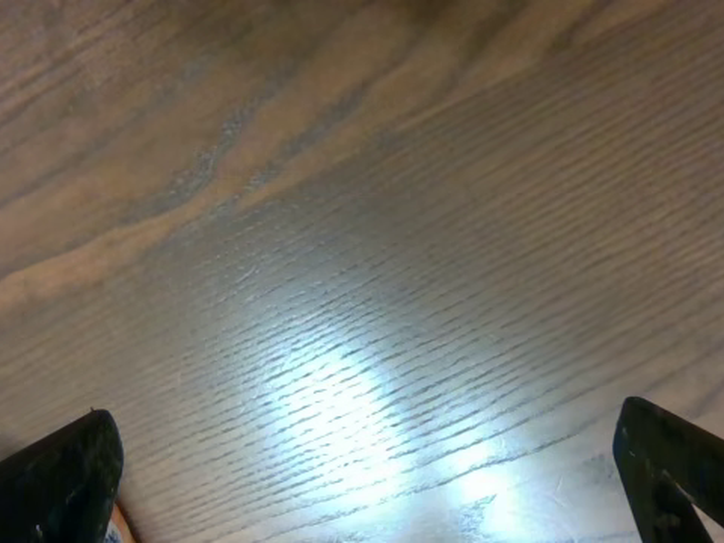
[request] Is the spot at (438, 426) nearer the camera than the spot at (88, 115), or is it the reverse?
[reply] the spot at (88, 115)
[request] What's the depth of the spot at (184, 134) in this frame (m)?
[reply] roughly 0.200 m
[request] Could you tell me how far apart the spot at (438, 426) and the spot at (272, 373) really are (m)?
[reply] roughly 0.083 m
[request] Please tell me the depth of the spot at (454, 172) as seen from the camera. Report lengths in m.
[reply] roughly 0.202 m
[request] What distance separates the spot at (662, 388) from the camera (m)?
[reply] roughly 0.226 m
